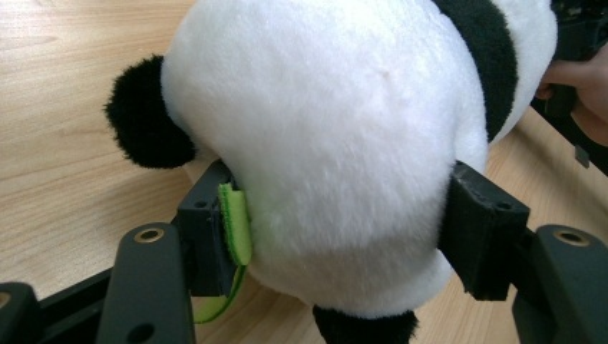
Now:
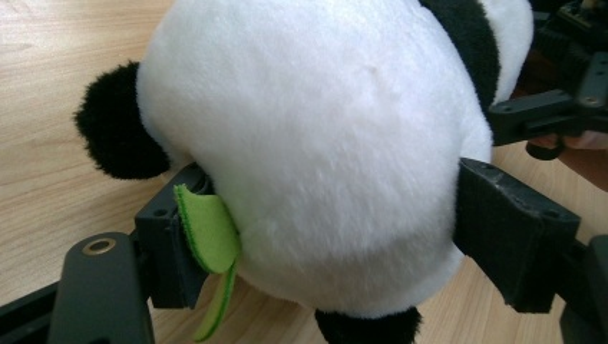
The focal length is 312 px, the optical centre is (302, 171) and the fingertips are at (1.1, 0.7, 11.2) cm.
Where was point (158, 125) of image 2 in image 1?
[184, 119]
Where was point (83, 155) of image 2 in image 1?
[111, 145]
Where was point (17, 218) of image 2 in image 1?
[50, 203]
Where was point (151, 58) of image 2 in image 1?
[175, 53]
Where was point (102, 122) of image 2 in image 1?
[131, 114]
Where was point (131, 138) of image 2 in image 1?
[158, 129]
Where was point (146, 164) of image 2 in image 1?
[172, 154]
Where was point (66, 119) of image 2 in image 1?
[92, 110]
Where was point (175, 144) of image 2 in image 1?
[199, 137]
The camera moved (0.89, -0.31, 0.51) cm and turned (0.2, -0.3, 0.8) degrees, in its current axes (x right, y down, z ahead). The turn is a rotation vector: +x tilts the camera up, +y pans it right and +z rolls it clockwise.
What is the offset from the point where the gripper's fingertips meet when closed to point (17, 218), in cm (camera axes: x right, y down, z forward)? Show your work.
Match in image 1: (50, 203)
Lens distortion: small
Without the rotation = (50, 203) rotated by (-0.2, 0.3, -0.8) degrees = (53, 207)
Shift in x = 53 − 17 = 36 px
Pixels from centre = 53 − 302 = -249 px
Depth = (focal length × move right − pixels from centre × move ahead) ÷ shift = (312 × 0.89 − (-249) × 0.51) ÷ 36 = (277.68 − (-126.99)) ÷ 36 = 404.67 ÷ 36 = 11.2 cm
Right of the camera = (x − centre x) × depth ÷ focal length = (17 − 302) × 11.2 ÷ 312 = -10.2 cm
Down from the camera = (y − centre y) × depth ÷ focal length = (218 − 171) × 11.2 ÷ 312 = 1.7 cm
Offset = (right, down, depth) − fingertips = (-10.2, 1.7, 11.2) − (1.1, 0.7, 11.2) = (-11.3, 1.0, 0.0) cm
Would the fingertips close on that exact spot? no
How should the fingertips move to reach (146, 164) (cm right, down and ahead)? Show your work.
Match in image 1: (172, 154)
Lens distortion: small
Without the rotation = (172, 154) rotated by (-0.2, 0.3, -0.8) degrees = (174, 157)
Shift in x = 174 − 146 = 28 px
Pixels from centre = 174 − 302 = -128 px
Depth = (focal length × move right − pixels from centre × move ahead) ÷ shift = (312 × 0.89 − (-128) × 0.51) ÷ 28 = (277.68 − (-65.28)) ÷ 28 = 342.96 ÷ 28 = 12.2 cm
Right of the camera = (x − centre x) × depth ÷ focal length = (146 − 302) × 12.2 ÷ 312 = -6.1 cm
Down from the camera = (y − centre y) × depth ÷ focal length = (164 − 171) × 12.2 ÷ 312 = -0.3 cm
Offset = (right, down, depth) − fingertips = (-6.1, -0.3, 12.2) − (1.1, 0.7, 11.2) = (-7.2, -1.0, 1.0) cm
Would the fingertips close on that exact spot? no
